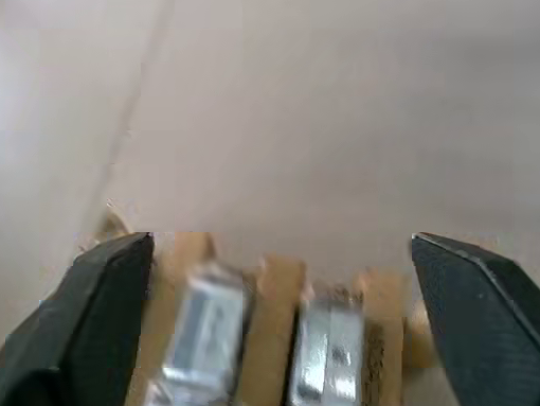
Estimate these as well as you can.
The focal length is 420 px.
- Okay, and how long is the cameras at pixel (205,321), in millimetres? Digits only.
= 46
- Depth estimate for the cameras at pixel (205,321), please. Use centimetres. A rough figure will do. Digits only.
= 15
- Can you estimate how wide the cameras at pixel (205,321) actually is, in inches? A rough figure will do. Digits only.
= 1
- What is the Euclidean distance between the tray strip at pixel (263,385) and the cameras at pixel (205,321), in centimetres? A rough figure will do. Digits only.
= 3
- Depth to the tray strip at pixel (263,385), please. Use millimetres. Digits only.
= 153
